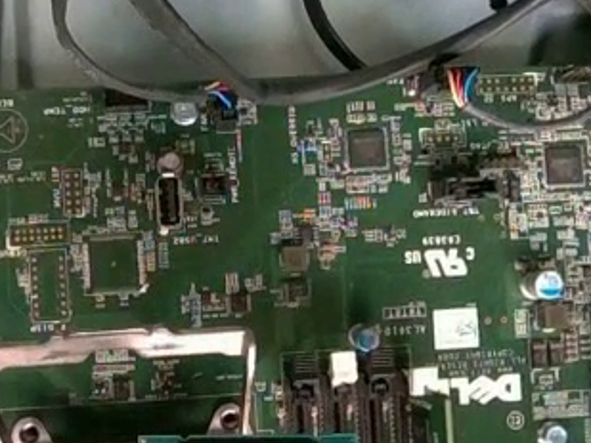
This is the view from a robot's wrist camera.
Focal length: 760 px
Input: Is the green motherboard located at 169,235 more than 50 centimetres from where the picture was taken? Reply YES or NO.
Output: NO
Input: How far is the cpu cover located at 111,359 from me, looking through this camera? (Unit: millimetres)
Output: 205 millimetres
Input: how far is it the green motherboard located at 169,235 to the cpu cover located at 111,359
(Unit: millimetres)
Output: 38 millimetres
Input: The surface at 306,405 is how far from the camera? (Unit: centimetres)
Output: 20.8 centimetres
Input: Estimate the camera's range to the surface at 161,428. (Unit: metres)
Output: 0.206 metres
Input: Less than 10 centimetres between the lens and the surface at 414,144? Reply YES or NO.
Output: NO
